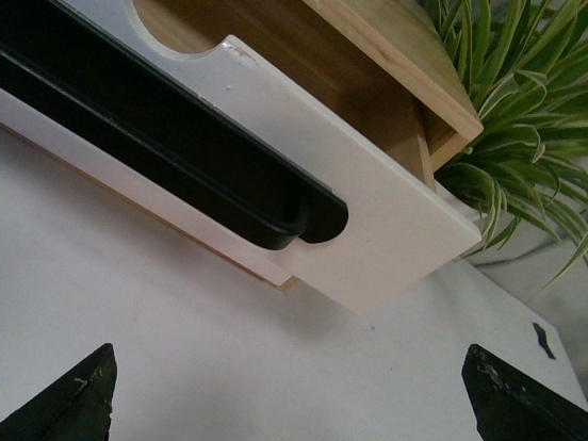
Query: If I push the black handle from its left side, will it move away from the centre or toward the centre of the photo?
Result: toward the centre
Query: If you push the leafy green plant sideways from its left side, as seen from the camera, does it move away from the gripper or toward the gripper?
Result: away from the gripper
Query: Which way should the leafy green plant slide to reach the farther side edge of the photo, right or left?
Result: left
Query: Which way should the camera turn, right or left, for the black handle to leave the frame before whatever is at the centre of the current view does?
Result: right
